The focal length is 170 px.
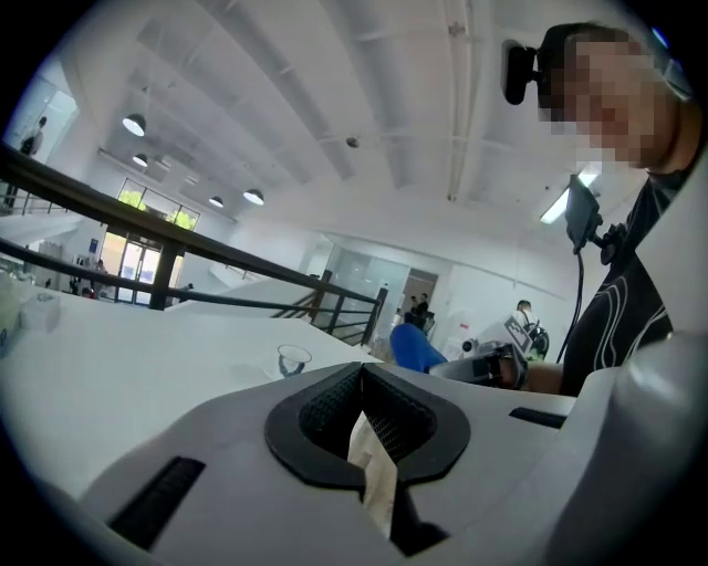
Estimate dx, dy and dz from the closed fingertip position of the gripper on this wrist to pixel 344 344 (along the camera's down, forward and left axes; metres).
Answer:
(0.294, 0.778, 0.084)

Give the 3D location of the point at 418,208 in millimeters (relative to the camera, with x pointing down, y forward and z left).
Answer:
(-1560, 3285, -1281)

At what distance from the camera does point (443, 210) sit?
309.5cm

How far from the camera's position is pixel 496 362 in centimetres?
17.1

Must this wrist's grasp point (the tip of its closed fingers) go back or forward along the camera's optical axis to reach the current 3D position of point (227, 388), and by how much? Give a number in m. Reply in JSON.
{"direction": "forward", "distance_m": 0.157}

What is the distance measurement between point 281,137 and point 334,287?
12.989ft

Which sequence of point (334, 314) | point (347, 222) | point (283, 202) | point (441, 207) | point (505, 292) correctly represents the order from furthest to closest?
point (283, 202)
point (347, 222)
point (441, 207)
point (505, 292)
point (334, 314)

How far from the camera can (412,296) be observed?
15.288 ft

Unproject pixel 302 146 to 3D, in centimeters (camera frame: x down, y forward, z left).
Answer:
(-314.6, 316.4, 129.5)

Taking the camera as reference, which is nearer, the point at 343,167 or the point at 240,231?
the point at 343,167

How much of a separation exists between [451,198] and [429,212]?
21.63 inches

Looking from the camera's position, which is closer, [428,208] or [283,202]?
[428,208]

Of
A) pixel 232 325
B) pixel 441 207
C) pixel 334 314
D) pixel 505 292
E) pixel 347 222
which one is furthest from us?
pixel 347 222

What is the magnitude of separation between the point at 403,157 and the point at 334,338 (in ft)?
11.25

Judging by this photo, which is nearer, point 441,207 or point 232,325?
point 232,325

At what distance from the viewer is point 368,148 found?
9.373ft

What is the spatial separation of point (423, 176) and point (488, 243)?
1.89 meters

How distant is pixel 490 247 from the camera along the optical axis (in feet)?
8.75

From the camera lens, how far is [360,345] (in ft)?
10.00

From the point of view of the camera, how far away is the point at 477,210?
112.03 inches

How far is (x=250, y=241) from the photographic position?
5206 millimetres

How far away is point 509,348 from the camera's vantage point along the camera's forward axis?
0.17 m

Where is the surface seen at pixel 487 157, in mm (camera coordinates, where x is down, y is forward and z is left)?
(-1907, 1829, -1974)

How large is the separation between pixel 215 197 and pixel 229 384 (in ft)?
23.37

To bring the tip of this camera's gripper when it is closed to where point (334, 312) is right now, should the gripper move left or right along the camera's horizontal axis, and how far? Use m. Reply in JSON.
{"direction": "left", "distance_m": 0.260}

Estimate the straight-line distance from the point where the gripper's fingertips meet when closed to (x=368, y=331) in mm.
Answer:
3177

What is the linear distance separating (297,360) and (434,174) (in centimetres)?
377.8
